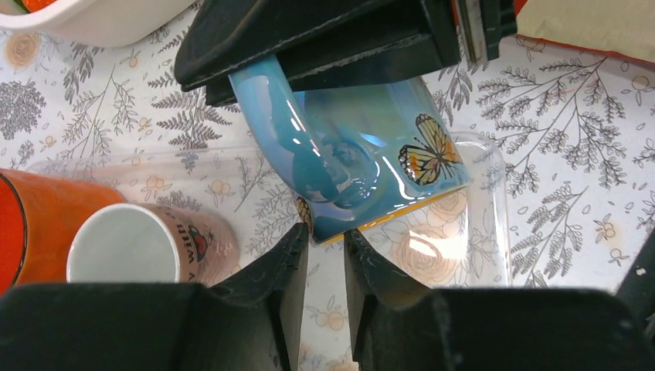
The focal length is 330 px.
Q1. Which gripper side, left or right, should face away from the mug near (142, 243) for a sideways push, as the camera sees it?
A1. right

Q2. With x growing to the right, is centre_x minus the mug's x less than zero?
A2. no

